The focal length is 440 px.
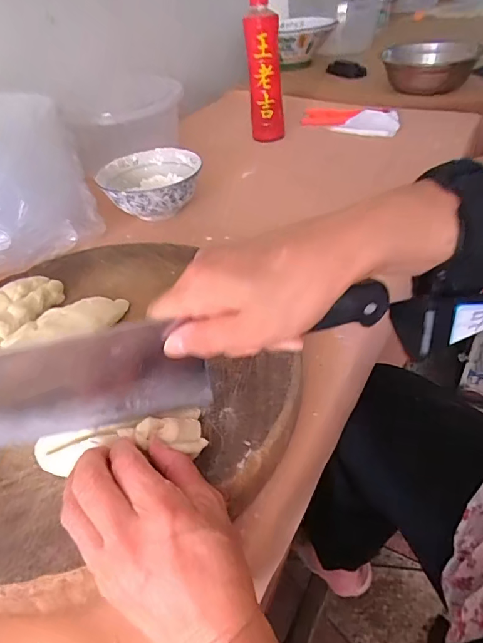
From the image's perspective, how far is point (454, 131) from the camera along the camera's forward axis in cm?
85.9

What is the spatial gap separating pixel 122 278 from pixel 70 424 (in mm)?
207

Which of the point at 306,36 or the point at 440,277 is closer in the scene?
the point at 440,277

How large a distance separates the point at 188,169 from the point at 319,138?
0.311 metres

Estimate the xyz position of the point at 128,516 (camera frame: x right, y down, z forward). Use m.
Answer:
(-0.057, 0.098, 0.223)

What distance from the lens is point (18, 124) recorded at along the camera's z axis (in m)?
0.541

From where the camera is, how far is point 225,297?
22.2 centimetres

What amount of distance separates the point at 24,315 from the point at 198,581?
0.943 feet

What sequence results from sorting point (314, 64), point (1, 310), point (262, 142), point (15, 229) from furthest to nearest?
point (314, 64)
point (262, 142)
point (15, 229)
point (1, 310)

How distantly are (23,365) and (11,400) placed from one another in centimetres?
2.9

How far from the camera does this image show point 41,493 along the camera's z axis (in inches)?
11.31

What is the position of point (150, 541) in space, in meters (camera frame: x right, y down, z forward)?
(-0.044, 0.107, 0.214)

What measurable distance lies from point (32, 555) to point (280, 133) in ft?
2.636

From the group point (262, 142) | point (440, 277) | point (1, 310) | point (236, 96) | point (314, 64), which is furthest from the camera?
point (314, 64)

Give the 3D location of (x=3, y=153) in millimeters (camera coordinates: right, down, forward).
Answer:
(-277, -196, 520)

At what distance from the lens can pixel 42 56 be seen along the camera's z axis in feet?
2.744

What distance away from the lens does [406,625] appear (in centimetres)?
82.5

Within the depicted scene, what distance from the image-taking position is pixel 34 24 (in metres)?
0.808

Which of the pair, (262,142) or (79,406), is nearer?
(79,406)

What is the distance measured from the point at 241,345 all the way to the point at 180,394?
0.077 m

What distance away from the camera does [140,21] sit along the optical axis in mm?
1340

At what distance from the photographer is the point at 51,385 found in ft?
0.842

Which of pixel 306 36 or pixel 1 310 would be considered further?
pixel 306 36
